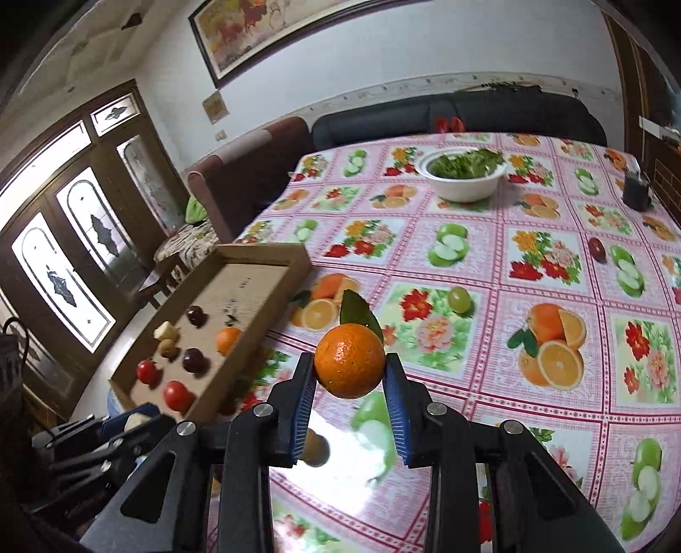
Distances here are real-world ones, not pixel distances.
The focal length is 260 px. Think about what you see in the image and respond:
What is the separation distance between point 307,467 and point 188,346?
0.772 ft

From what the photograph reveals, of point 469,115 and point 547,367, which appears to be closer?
point 547,367

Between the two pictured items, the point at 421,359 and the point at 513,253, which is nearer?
the point at 421,359

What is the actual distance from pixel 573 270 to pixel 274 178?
167.4cm

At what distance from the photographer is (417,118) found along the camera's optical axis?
1186mm

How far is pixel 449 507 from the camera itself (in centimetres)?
4.1

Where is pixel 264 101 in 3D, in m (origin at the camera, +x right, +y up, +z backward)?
(-0.691, 1.587, -1.659)

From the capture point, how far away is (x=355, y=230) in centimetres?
38.8

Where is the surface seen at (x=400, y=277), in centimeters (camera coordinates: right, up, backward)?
(6.0, 1.7, -29.1)

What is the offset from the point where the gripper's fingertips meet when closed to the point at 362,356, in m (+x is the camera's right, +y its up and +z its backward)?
(0.005, 0.010, 0.023)

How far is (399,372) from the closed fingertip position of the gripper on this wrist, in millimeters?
34

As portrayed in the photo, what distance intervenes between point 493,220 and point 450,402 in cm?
25.6

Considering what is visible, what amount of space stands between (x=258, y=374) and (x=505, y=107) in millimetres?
1555

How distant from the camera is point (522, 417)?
144 mm

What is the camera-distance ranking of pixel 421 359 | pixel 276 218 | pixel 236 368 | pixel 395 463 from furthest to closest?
1. pixel 276 218
2. pixel 236 368
3. pixel 421 359
4. pixel 395 463

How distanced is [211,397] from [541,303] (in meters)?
0.328

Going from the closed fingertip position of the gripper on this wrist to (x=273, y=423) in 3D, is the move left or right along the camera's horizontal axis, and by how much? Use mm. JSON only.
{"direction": "left", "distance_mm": 25}

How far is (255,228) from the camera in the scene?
51.6 cm

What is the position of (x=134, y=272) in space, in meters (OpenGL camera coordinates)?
(-2.509, 0.241, -2.330)

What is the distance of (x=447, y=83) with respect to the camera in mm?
1119

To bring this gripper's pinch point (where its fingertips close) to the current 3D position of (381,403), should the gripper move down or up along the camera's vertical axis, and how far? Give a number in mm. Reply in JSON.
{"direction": "down", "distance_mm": 51}

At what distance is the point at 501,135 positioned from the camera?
0.414 meters

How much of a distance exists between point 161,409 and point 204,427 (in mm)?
259

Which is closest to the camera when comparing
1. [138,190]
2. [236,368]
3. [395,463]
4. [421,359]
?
[395,463]

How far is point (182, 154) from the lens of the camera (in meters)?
2.438

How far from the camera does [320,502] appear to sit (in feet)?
0.472

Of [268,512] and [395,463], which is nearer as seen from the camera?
[268,512]
